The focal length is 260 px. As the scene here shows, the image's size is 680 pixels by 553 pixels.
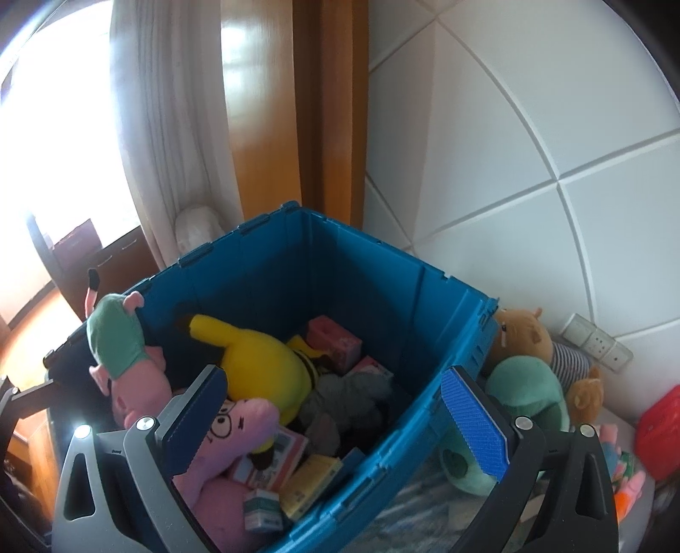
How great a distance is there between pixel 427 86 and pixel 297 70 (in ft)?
0.910

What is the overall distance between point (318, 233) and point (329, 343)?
21.5 centimetres

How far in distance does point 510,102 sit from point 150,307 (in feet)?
2.389

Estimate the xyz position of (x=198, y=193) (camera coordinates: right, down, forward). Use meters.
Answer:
(-0.712, -0.509, 1.176)

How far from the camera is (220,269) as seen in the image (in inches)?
16.15

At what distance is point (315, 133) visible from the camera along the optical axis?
0.540m

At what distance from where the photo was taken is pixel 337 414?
0.383 meters

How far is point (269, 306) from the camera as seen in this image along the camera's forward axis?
528 mm

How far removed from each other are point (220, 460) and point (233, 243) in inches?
12.99

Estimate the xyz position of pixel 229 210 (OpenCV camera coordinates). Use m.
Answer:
(-0.526, -0.403, 1.202)

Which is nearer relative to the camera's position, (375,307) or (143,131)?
(375,307)

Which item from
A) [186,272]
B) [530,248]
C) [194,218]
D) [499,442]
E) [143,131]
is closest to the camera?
[499,442]

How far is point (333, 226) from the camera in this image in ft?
1.460

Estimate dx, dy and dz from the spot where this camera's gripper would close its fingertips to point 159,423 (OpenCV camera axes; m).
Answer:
(-0.062, 0.009, -0.062)

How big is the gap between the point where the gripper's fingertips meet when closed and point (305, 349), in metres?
0.424

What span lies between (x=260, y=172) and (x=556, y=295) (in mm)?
833

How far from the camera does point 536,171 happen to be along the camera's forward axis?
0.362 metres

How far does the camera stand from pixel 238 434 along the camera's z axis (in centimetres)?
24.8

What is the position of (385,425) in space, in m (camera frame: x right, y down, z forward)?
(0.094, 0.247, 0.431)

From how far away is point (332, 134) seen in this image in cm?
51.1

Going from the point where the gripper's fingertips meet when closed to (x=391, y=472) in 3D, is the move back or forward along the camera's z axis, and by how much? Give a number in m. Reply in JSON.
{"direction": "forward", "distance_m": 0.033}

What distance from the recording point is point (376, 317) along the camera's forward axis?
474mm

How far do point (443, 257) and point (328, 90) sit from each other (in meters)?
0.492

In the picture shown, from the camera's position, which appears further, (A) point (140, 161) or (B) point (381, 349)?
(A) point (140, 161)

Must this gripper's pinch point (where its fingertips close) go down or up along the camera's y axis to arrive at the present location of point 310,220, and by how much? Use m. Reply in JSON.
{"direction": "up", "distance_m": 0.167}

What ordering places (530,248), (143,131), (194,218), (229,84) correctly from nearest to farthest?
(530,248), (229,84), (143,131), (194,218)

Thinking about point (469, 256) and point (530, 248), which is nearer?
point (530, 248)
